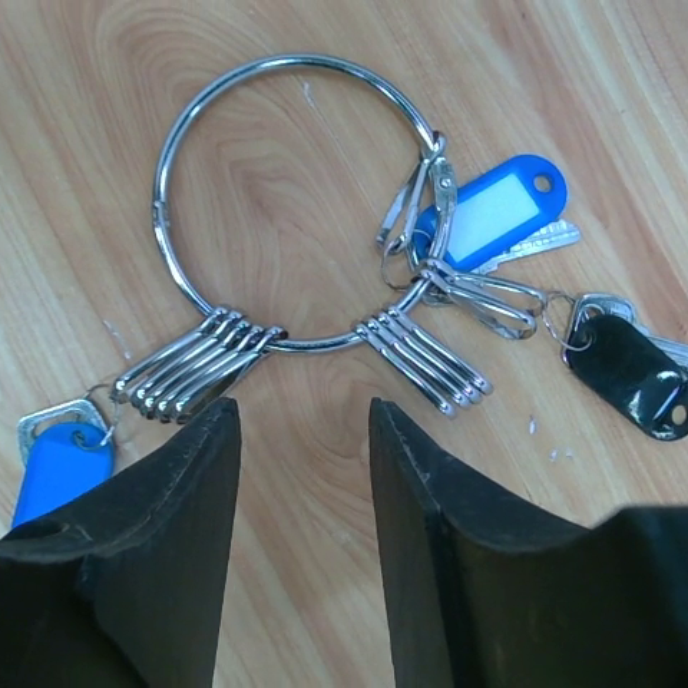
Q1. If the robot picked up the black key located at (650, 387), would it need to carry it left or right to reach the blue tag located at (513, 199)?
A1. left

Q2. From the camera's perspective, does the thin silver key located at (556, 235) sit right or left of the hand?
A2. right

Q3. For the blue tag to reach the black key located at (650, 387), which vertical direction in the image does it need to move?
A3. down

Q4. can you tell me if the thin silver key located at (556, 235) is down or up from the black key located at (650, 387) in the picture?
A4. up

